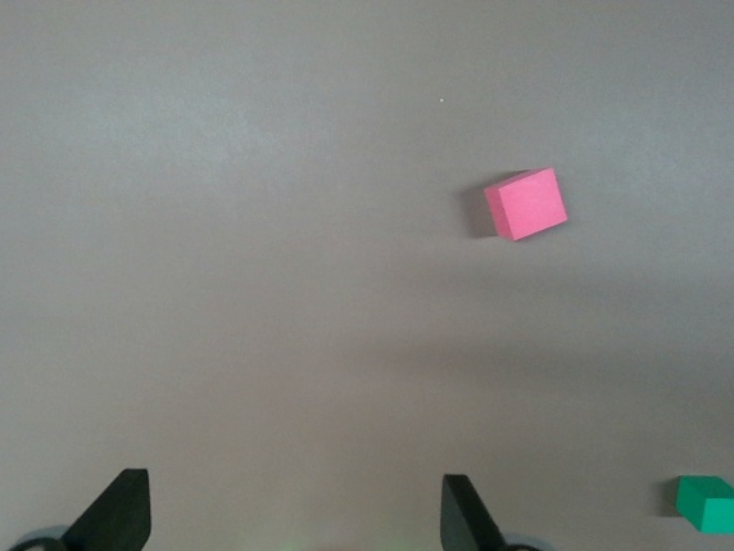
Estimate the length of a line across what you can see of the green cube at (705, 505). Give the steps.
True span ≈ 6.9 cm
Opposite edges: (705, 477), (705, 532)
Span in pixels = 532 - 477 = 55 px
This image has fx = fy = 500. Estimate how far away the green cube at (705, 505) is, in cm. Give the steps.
Distance from the camera = focal length · true span / span in pixels = 500 · 6.9 / 55 = 62.7 cm
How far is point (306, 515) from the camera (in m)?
0.701
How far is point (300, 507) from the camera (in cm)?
69.9
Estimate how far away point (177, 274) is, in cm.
63.0
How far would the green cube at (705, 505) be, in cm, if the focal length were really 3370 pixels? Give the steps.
Distance from the camera = focal length · true span / span in pixels = 3370 · 6.9 / 55 = 422.8 cm
